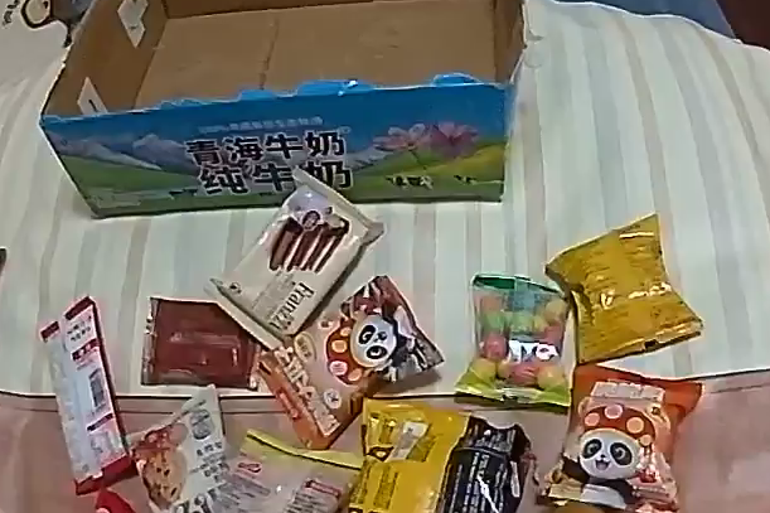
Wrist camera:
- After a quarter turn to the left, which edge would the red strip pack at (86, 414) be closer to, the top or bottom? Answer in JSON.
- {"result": "bottom"}
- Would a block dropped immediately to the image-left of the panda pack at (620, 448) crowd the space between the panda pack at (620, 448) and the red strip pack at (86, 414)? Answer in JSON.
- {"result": "yes"}
